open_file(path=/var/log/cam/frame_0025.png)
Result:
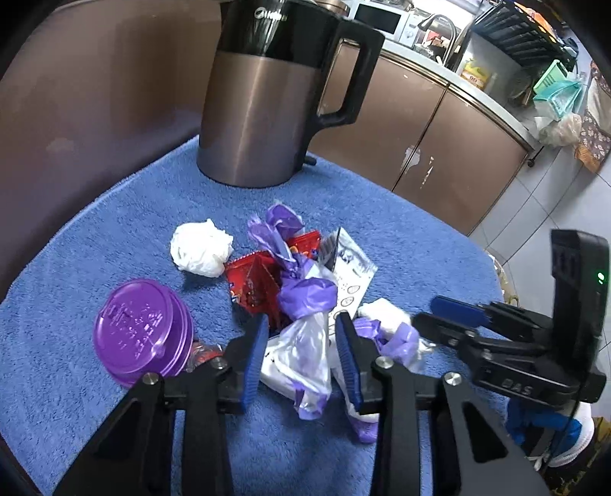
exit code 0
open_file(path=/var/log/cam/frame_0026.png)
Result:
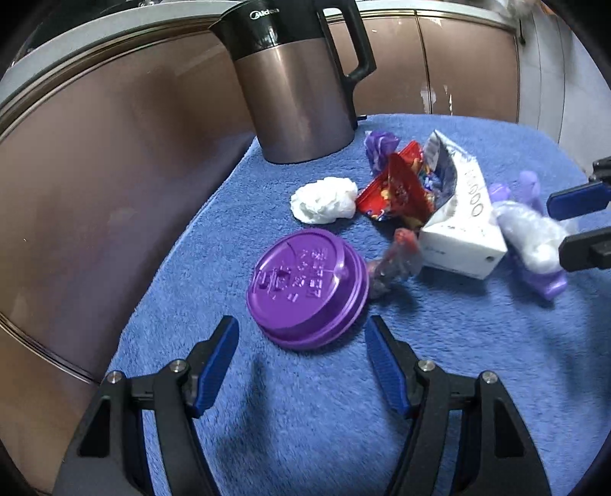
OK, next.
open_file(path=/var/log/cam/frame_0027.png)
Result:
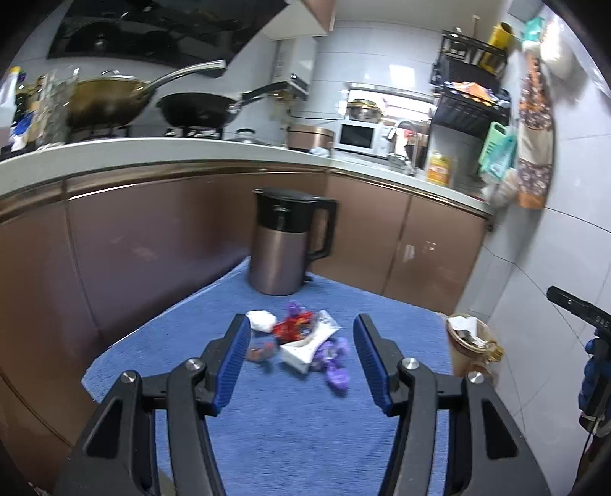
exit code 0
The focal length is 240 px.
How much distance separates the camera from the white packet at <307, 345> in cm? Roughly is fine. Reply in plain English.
The white packet at <307, 345> has a depth from the camera of 37 cm.
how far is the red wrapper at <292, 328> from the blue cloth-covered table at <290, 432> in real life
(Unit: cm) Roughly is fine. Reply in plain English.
The estimated distance from the red wrapper at <292, 328> to the blue cloth-covered table at <290, 432> is 18 cm.
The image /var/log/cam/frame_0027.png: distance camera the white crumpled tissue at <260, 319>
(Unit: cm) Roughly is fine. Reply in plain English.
The estimated depth of the white crumpled tissue at <260, 319> from the camera is 44 cm.
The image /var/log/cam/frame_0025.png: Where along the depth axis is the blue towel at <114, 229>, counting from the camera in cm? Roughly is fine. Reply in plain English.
The distance between the lens and the blue towel at <114, 229> is 19 cm.
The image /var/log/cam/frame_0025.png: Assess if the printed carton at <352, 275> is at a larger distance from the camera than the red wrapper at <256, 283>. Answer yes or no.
yes
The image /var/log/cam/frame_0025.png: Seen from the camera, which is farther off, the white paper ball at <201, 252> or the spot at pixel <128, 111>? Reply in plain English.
Between the white paper ball at <201, 252> and the spot at pixel <128, 111>, the more distant from the lens is the spot at pixel <128, 111>.
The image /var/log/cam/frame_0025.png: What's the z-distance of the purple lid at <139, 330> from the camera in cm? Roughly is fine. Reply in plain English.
Seen from the camera, the purple lid at <139, 330> lies at a depth of 12 cm.
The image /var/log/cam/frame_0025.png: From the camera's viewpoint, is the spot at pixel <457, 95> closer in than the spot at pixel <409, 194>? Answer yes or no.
yes
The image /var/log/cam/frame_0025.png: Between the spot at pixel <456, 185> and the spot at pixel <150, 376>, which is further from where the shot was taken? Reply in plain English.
Of the spot at pixel <150, 376> and the spot at pixel <456, 185>, the more remote from the camera is the spot at pixel <456, 185>.
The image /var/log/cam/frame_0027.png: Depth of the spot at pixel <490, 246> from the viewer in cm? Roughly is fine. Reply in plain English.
From the look of it, the spot at pixel <490, 246> is 86 cm from the camera.
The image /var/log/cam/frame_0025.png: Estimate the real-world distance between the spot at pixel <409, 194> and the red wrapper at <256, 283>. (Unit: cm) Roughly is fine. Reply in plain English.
As the crow flies, the spot at pixel <409, 194> to the red wrapper at <256, 283> is 102 cm.
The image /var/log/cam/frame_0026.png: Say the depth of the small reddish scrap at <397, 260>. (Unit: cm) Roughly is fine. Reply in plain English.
The estimated depth of the small reddish scrap at <397, 260> from the camera is 11 cm.
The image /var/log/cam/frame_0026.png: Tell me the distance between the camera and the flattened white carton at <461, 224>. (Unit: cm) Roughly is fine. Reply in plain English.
The distance between the lens and the flattened white carton at <461, 224> is 11 cm.
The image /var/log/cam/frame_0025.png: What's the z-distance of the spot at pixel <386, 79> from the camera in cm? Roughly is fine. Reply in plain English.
The spot at pixel <386, 79> sits 67 cm from the camera.
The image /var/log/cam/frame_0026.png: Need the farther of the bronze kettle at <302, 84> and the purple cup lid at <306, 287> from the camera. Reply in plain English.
Between the bronze kettle at <302, 84> and the purple cup lid at <306, 287>, the greater distance from the camera belongs to the bronze kettle.
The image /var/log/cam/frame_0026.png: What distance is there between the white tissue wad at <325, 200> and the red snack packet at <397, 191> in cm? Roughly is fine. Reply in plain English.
The direct distance between the white tissue wad at <325, 200> and the red snack packet at <397, 191> works out to 6 cm.
